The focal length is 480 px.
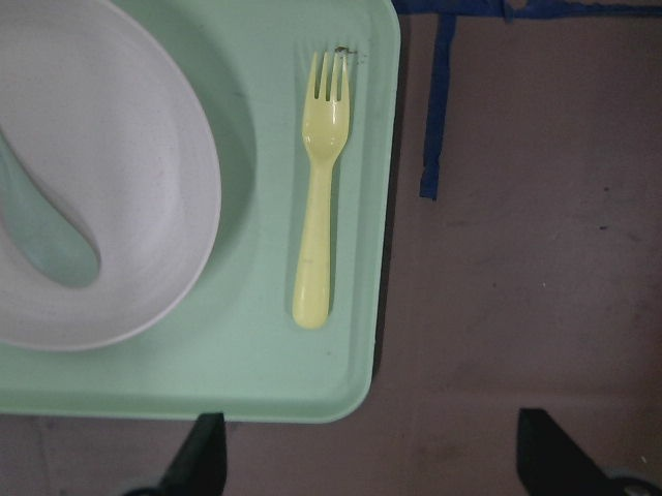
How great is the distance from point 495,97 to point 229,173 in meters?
0.156

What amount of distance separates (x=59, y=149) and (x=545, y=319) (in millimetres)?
308

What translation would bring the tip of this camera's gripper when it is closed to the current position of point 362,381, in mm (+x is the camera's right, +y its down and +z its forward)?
(6, 30, 153)

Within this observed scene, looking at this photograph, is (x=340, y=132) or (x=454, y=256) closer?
(x=340, y=132)

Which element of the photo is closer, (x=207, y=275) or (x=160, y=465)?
(x=207, y=275)

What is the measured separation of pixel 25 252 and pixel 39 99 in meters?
0.090

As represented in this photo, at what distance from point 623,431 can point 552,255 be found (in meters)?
0.149

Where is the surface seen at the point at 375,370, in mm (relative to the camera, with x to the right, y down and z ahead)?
(25, 83, 315)

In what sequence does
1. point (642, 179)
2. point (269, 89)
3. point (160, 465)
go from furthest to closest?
point (160, 465) > point (642, 179) > point (269, 89)

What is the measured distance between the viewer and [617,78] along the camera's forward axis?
0.867 feet

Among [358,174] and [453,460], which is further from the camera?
[453,460]

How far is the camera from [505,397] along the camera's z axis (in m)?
0.324

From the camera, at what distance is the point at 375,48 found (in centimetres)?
25.5

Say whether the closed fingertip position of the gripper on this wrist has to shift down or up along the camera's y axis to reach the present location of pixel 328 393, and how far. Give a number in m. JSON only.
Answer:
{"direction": "down", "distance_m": 0.039}

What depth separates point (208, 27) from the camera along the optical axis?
0.251 metres

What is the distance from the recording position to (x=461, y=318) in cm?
30.5

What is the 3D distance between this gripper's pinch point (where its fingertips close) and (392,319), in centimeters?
14.7

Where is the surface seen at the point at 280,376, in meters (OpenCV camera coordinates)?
(-0.037, 0.087, 0.314)

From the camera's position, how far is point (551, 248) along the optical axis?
0.293 meters

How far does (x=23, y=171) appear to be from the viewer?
0.870 ft

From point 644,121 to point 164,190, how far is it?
277 millimetres

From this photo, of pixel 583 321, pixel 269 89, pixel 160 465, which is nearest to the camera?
pixel 269 89

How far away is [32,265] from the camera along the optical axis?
284 millimetres

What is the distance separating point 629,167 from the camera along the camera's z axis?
280mm

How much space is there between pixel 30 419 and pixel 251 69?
273 millimetres

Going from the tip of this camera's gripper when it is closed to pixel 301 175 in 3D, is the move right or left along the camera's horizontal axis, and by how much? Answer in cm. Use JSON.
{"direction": "left", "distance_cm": 3.1}

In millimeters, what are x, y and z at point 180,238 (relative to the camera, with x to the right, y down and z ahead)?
(-92, -4, 280)
